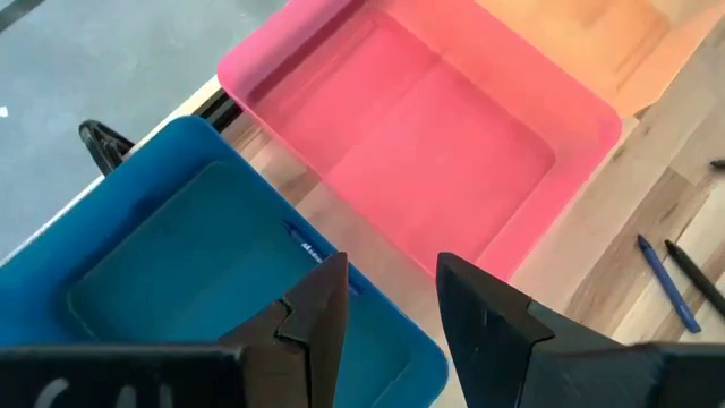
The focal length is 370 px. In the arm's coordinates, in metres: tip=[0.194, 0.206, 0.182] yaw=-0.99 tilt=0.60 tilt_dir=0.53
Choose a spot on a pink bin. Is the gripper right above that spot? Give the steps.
Pink bin: pixel (457, 137)
Where the gripper would land: (375, 286)
Offset right in the image ≈ 0.078 m
Offset up in the image ≈ 0.134 m
Image right, in the arm's axes = (cos(yaw), sin(yaw)) = (cos(-0.99), sin(-0.99)) = (0.549, -0.836)
Image up, in the arm's axes = (-sin(yaw), cos(yaw)) = (0.836, 0.549)
Move = offset right × image right + offset up × image up = 0.078 × (0.549, -0.836) + 0.134 × (0.836, 0.549) = (0.155, 0.008) m
Goal = tip + move = (0.194, 0.206) + (0.155, 0.008) = (0.349, 0.214) m
Length of the move = √(0.155² + 0.008²) = 0.155 m
Lined up (within 0.02 m)? 0.155 ≥ 0.02, so no
